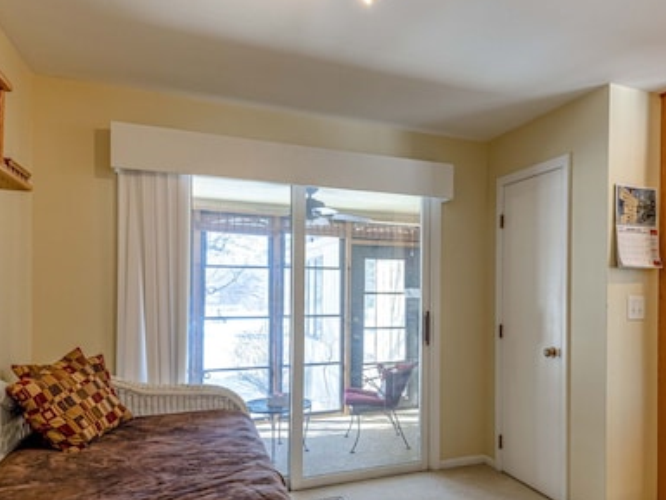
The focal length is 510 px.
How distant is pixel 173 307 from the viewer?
3.00 m

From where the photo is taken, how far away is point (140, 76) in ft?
9.64

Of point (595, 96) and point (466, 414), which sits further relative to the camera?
point (466, 414)

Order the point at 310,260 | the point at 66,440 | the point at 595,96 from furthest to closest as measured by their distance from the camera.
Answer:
the point at 310,260, the point at 595,96, the point at 66,440

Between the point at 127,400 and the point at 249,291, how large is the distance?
92 centimetres

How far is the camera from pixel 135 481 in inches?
68.3

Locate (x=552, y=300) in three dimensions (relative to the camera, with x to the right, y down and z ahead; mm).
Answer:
(1345, 306, 2935)

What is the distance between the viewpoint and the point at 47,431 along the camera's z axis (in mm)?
2123

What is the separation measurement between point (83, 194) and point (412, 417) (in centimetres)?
244

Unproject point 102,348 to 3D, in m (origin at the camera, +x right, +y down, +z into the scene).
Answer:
(-1.23, 0.55, 2.95)

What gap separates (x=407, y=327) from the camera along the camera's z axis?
11.6 feet

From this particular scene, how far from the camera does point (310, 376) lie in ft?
10.9

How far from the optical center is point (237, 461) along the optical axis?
6.23 ft

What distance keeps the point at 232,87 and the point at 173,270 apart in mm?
1065

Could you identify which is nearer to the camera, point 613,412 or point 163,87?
point 613,412

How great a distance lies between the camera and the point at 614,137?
101 inches

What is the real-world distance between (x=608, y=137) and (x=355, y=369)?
6.88ft

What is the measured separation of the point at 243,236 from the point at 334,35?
4.50 feet

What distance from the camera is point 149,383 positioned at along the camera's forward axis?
2.91m

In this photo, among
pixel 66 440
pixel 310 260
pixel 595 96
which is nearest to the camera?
pixel 66 440

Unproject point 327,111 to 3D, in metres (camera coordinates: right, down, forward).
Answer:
(-0.01, -0.85, 3.28)

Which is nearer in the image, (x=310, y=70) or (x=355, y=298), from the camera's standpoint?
(x=310, y=70)

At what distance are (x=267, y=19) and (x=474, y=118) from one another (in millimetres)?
1551
